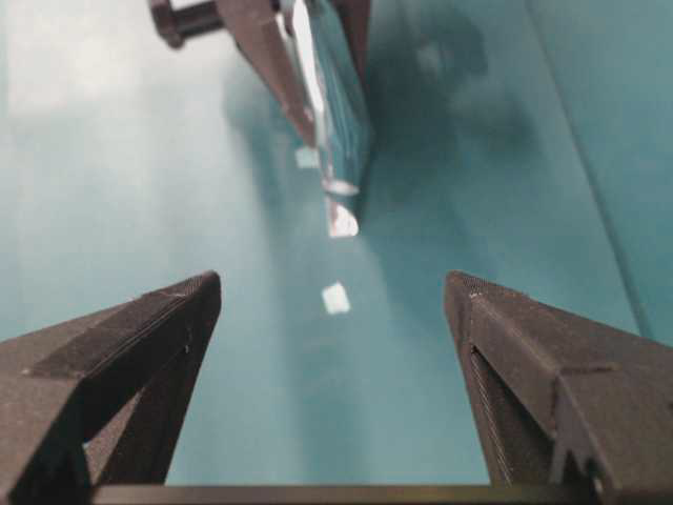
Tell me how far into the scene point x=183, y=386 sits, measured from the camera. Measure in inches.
5.3 inches

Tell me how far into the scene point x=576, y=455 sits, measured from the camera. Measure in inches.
3.2 inches

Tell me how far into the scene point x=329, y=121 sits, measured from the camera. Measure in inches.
9.7 inches

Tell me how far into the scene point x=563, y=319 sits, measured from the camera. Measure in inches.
4.4 inches

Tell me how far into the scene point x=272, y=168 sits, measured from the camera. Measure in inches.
15.9 inches

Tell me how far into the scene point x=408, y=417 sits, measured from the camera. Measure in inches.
14.1 inches

